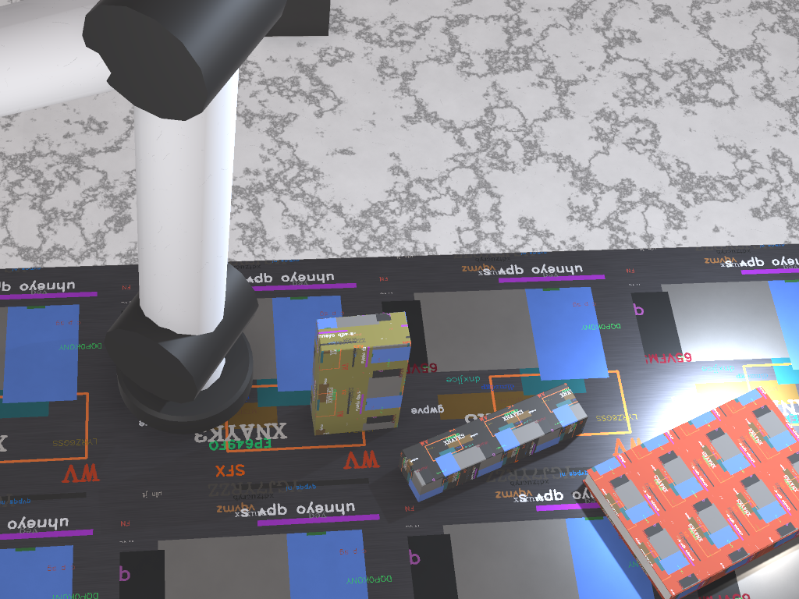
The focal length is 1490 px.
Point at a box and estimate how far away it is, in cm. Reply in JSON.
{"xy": [491, 441], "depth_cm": 154.7}
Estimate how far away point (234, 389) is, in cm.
155.9
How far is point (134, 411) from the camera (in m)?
1.558
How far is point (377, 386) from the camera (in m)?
1.510
